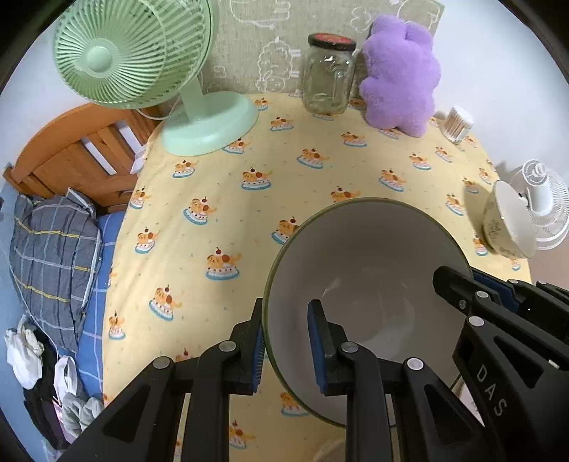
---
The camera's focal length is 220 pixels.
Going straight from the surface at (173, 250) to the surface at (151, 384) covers 20.4 cm.
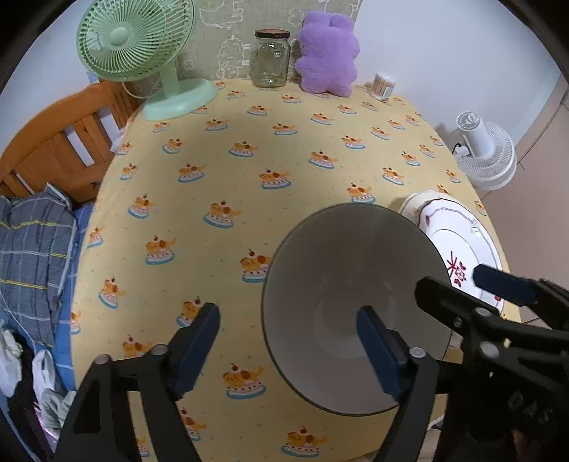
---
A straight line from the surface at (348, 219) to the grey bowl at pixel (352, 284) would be 4.5 cm long.
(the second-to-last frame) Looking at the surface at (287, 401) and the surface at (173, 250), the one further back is the surface at (173, 250).
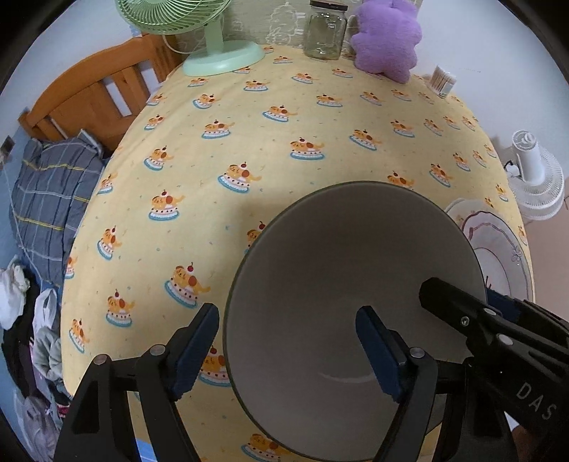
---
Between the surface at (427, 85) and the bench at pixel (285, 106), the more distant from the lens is the surface at (427, 85).
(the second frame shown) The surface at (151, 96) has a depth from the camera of 32.6 cm.
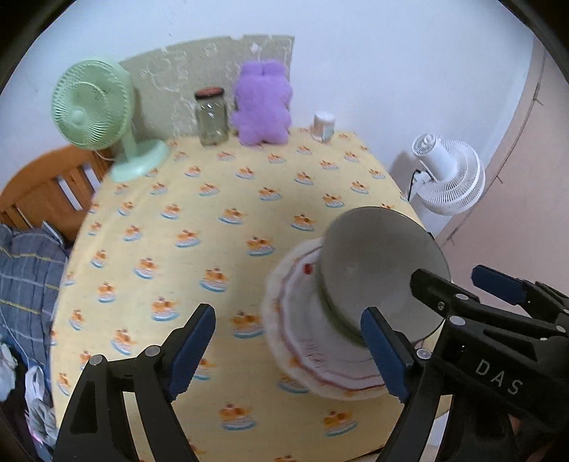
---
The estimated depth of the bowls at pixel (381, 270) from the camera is 18.9 cm.
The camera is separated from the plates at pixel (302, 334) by 20.9 cm.
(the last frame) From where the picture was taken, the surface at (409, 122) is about 57.3 cm away.
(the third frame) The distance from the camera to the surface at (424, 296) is 10.1 cm.
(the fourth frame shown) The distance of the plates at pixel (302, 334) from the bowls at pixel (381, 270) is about 10.0 cm.
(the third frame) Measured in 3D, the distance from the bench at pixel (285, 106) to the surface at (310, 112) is 3.6 cm.
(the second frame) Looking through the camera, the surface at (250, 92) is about 37.0 cm away.
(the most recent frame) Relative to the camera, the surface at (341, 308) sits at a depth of 13.9 cm.
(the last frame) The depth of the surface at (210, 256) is 30.2 cm.
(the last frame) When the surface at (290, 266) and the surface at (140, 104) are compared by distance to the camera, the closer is the surface at (290, 266).
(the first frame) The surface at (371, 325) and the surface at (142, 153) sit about 53.2 cm from each other.
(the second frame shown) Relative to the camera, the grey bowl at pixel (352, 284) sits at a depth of 14.4 cm.
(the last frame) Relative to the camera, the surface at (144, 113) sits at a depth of 41.7 cm.
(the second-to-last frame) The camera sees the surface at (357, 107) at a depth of 25.9 cm.
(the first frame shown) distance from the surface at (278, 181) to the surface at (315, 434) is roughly 29.6 cm
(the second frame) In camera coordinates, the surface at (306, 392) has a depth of 9.3 cm.
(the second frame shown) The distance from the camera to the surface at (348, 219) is 13.2 cm.
